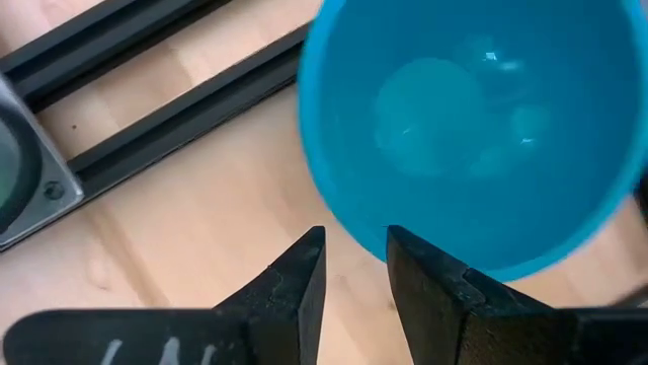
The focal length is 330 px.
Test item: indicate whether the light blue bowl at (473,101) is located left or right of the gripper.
right
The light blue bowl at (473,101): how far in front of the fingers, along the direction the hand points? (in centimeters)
Looks like 10.2 cm.
